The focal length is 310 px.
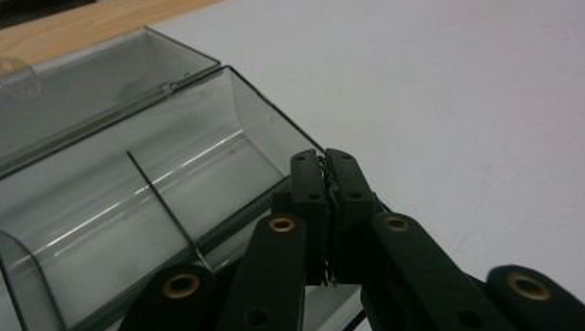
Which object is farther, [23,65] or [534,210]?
[23,65]

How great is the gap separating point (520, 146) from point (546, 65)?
0.097m

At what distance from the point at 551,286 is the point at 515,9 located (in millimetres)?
325

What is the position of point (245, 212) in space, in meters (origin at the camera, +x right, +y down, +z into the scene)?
(-0.024, 0.023, 0.152)

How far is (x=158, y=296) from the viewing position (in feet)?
0.173

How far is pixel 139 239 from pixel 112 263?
0.050 feet

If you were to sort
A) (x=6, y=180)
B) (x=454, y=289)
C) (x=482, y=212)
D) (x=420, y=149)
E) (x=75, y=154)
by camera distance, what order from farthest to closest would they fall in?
1. (x=420, y=149)
2. (x=482, y=212)
3. (x=75, y=154)
4. (x=6, y=180)
5. (x=454, y=289)

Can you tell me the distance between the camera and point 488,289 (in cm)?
5.6

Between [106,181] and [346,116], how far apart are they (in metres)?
0.146

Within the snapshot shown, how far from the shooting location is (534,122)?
0.204 metres

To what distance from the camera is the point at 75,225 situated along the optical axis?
0.152 meters

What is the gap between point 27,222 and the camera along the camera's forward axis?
148 millimetres

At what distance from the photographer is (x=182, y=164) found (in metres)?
0.174

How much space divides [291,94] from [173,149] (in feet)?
0.278

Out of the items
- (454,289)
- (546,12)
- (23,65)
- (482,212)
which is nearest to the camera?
(454,289)

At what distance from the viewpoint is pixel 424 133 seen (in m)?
0.194

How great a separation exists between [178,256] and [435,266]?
4.75 inches

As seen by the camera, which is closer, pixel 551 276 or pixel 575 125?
pixel 551 276

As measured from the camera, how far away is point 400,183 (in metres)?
0.173

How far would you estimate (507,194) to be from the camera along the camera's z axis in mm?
172

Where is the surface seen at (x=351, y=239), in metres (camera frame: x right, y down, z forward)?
(0.015, 0.019, 0.078)

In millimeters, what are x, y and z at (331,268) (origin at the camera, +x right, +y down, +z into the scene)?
(10, 27, 82)
